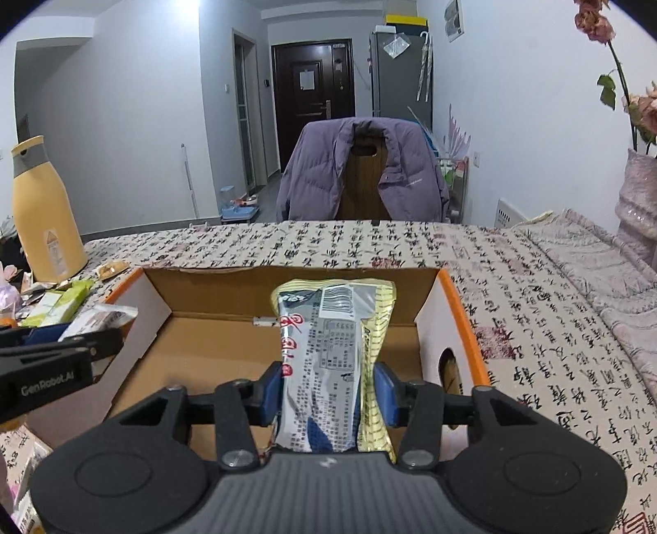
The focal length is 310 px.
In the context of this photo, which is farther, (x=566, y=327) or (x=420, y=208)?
(x=420, y=208)

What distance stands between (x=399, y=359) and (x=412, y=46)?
2.96m

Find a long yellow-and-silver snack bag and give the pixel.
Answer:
(332,357)

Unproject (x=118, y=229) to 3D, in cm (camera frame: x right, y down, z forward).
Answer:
(-227.9, -73.0, 268.1)

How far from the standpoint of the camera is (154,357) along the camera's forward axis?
0.28 metres

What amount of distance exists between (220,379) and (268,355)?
0.169 feet

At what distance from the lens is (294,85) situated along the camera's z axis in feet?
12.03

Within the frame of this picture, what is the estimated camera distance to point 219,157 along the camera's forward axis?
8.324 feet

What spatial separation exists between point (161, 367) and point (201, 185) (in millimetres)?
2644

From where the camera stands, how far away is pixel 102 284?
16.56 inches

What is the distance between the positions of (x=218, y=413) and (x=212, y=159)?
2829 mm

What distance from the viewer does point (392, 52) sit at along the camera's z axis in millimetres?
2059

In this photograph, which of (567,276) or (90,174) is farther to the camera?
(90,174)

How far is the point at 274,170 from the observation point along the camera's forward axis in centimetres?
425.9

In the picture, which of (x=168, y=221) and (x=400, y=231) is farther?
(x=168, y=221)

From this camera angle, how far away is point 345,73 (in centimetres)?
353.5

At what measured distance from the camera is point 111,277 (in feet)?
1.44

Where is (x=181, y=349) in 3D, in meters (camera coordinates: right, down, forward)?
(-0.155, 0.055, 0.291)

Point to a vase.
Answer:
[636,205]
